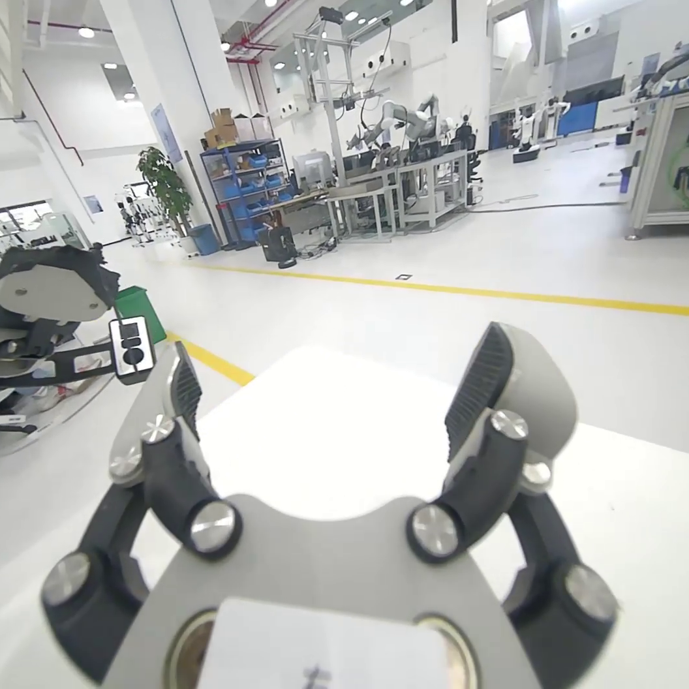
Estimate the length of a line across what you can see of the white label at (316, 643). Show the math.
Real span ≈ 3.4 cm
Endpoints: (209, 643), (444, 643)
Span in the image = 444 - 209 = 235 px
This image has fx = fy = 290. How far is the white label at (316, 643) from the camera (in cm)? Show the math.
Distance = focal length · real span / span in the image = 290 · 3.4 / 235 = 4.2 cm
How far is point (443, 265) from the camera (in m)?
2.651
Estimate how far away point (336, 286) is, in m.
2.751
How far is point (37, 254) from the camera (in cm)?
17.9
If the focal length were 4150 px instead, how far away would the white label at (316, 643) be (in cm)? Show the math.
Distance = focal length · real span / span in the image = 4150 · 3.4 / 235 = 60.0 cm
